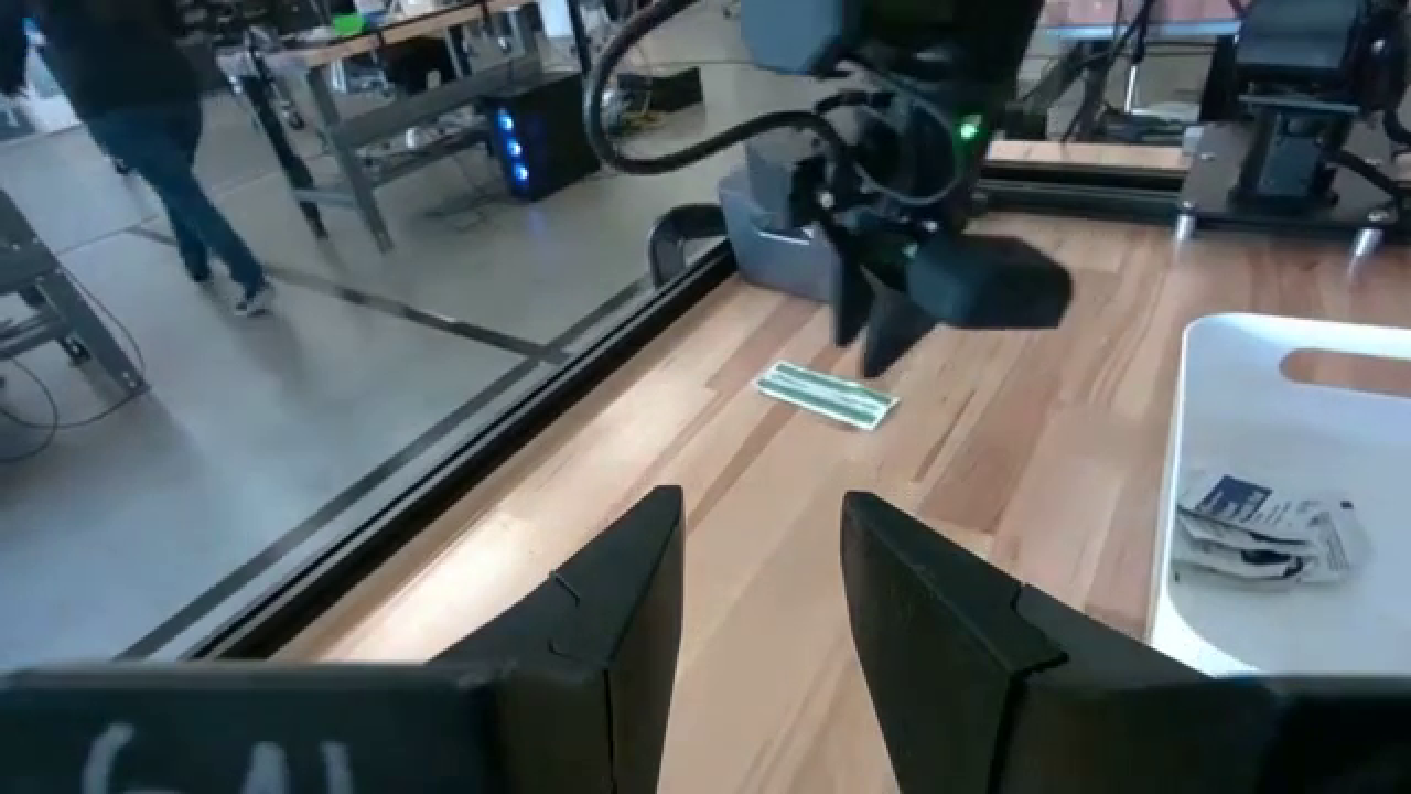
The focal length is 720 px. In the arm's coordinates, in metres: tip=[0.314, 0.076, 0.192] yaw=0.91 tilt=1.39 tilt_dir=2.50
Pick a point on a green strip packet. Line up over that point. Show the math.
Green strip packet: at (832, 395)
Going straight down, the gripper lands: below the picture
Error right in the picture ≈ 0.048 m
Error up in the picture ≈ 0.305 m
Picture right, in the arm's axes = (cos(yaw), sin(yaw)) = (cos(0.91), sin(0.91)) = (0.614, 0.790)
Picture up, in the arm's axes = (-sin(yaw), cos(yaw)) = (-0.790, 0.614)
Move = error right × picture right + error up × picture up = 0.048 × (0.614, 0.790) + 0.305 × (-0.790, 0.614) = (-0.211, 0.225) m
New position = tip + move = (0.314, 0.076) + (-0.211, 0.225) = (0.103, 0.301) m
Length of the move = √((-0.211)² + 0.225²) = 0.308 m
Lined up before moving (within 0.02 m)? 0.308 ≥ 0.02, so no
